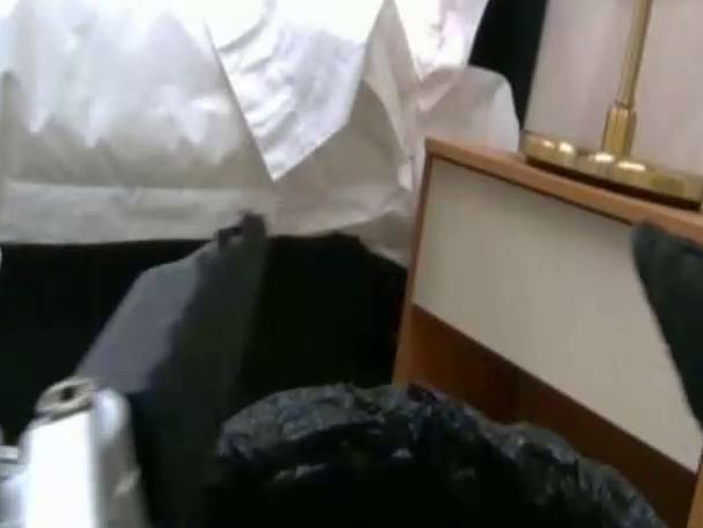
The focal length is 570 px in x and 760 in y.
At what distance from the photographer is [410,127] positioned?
0.657m

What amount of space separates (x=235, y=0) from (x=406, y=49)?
0.179 meters

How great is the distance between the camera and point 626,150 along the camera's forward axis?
0.643 meters

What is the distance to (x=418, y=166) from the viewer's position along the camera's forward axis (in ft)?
2.319

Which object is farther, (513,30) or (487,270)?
(513,30)

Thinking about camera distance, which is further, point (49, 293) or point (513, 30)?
point (513, 30)

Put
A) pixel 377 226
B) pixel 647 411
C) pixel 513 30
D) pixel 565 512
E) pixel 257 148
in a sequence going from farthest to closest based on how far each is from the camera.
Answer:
pixel 513 30, pixel 377 226, pixel 257 148, pixel 647 411, pixel 565 512

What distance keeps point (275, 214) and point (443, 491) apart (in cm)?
42.9

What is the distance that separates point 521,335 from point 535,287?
45 millimetres

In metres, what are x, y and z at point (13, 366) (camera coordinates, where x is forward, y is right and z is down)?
(0.604, -0.336, 0.077)

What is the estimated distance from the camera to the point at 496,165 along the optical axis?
613mm

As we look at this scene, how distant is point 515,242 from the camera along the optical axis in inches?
23.85

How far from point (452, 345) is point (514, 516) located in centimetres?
62.0

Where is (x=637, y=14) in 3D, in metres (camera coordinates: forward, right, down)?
(0.642, 0.343, -0.225)

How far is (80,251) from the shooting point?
0.581m

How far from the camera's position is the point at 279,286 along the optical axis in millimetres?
772

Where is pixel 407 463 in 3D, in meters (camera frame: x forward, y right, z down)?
(0.213, 0.022, 0.056)

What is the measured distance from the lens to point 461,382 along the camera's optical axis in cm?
86.0

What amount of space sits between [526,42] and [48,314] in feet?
2.714

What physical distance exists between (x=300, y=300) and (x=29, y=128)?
397 millimetres

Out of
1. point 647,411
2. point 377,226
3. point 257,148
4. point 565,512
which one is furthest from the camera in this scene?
point 377,226

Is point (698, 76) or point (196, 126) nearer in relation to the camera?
point (196, 126)

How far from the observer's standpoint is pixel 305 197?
629 millimetres
